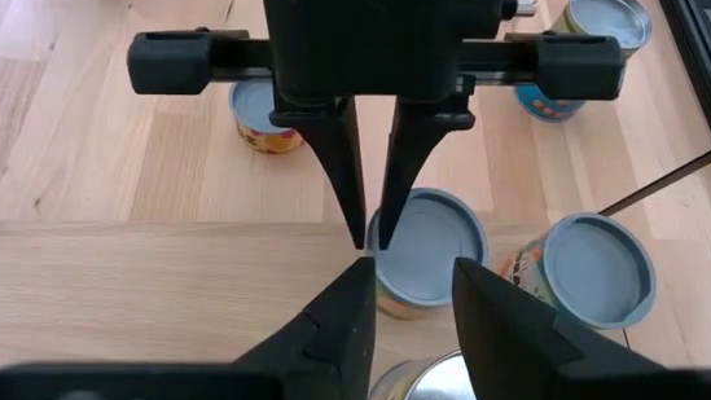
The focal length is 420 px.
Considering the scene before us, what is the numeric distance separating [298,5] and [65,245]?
0.233 meters

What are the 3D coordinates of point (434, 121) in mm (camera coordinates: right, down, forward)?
(31, -31, 162)

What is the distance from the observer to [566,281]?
0.723 ft

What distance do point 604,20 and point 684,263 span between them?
0.213 m

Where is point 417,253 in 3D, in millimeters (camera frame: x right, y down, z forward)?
(30, 25, 198)

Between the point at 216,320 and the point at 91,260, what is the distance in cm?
8.3

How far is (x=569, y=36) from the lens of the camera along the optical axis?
143 mm

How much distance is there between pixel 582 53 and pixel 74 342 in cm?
27.8

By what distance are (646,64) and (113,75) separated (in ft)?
1.708

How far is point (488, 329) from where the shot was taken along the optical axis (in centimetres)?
7.6

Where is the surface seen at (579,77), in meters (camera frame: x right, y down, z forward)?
(0.078, -0.043, 0.142)

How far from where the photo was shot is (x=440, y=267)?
19.7 centimetres

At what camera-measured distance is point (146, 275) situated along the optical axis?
0.823 feet

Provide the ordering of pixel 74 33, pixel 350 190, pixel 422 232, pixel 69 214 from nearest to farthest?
pixel 350 190 → pixel 422 232 → pixel 69 214 → pixel 74 33

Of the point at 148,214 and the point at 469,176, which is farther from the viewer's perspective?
the point at 469,176

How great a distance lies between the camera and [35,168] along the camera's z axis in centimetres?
32.0

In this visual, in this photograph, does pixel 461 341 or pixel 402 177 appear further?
pixel 402 177

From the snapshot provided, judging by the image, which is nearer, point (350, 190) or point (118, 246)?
point (350, 190)

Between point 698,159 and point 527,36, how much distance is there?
5.28 inches

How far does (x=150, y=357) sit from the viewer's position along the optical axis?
23.2cm

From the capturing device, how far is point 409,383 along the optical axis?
151 mm

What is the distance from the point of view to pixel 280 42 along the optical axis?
10.6 cm

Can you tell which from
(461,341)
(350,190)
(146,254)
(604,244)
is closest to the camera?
(461,341)
